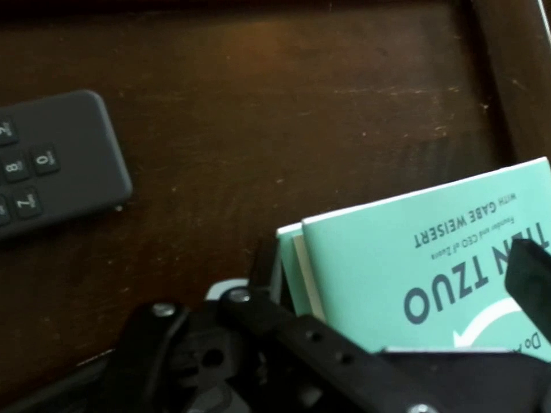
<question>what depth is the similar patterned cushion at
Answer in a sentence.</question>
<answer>I'd need a view that shows the similar patterned cushion, and this one doesn't.</answer>
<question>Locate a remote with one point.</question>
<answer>(x=79, y=149)</answer>
